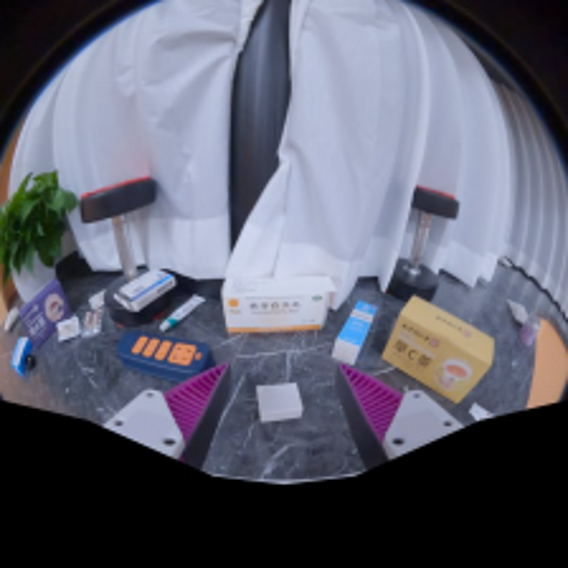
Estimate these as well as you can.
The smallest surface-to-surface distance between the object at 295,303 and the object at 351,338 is 3.8 centimeters.
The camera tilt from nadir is 59 degrees.
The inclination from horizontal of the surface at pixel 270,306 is 87 degrees.
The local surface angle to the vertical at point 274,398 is 89 degrees.
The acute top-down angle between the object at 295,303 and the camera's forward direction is 81 degrees.
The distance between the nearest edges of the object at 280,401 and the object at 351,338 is 9.4 centimeters.
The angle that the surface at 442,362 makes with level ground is 90 degrees.
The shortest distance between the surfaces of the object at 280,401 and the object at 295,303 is 12.6 centimeters.
